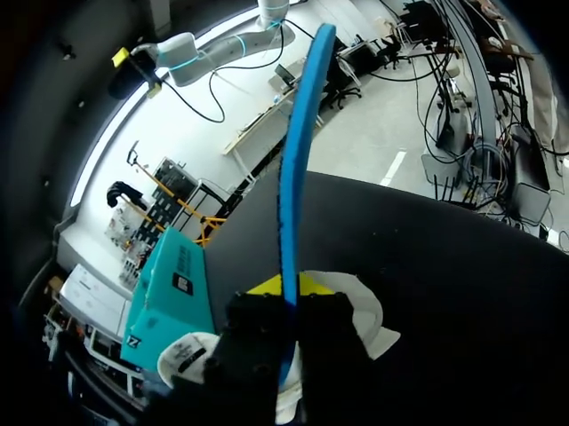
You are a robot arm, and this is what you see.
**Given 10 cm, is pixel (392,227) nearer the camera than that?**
No.

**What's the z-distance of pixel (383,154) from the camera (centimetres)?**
146.1 cm.

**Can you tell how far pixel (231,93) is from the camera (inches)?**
102.6 in.

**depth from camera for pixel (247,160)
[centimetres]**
317.1 cm.

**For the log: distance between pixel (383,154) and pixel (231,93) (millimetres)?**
2581 mm.

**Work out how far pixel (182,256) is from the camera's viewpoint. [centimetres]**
47.3 cm.

